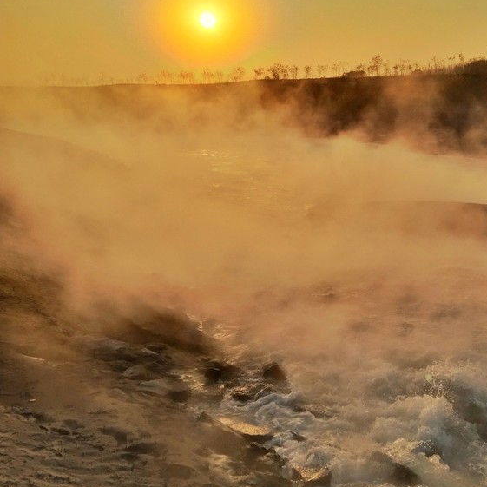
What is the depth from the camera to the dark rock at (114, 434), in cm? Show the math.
Edges: (101, 427), (126, 443)
Physical span parallel to the image plane ≈ 20.4 cm
Apparent span = √((126 − 101)² + (443 − 427)²) = 30 px
Focal length ≈ 540 px
Depth = focal length × physical span / apparent span = 540 × 20.4 / 30 = 367.2 cm
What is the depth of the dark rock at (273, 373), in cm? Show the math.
Edges: (261, 373), (286, 373)
Physical span parallel to the image plane ≈ 25.5 cm
Apparent span = 286 − 261 = 25 px
Depth = focal length × physical span / apparent span = 540 × 25.5 / 25 = 550.8 cm
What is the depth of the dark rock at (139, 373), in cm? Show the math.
Edges: (121, 373), (152, 373)
Physical span parallel to the image plane ≈ 28.1 cm
Apparent span = 152 − 121 = 31 px
Depth = focal length × physical span / apparent span = 540 × 28.1 / 31 = 489.5 cm
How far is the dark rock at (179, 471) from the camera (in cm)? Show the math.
Edges: (164, 469), (194, 473)
Physical span parallel to the image plane ≈ 19.8 cm
Apparent span = √((194 − 164)² + (473 − 469)²) = 30 px
Depth = focal length × physical span / apparent span = 540 × 19.8 / 30 = 356.4 cm
